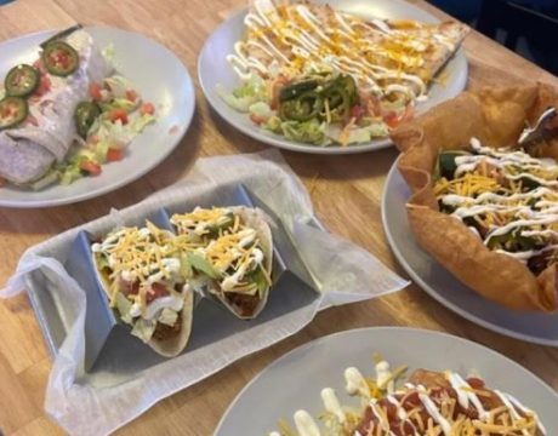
the metal taco holder distance from viewpoint	0.916 m
the surface at column 182, row 113 observed depth	1.093 m
camera-to-surface at column 342, row 142 distance	1.058 m
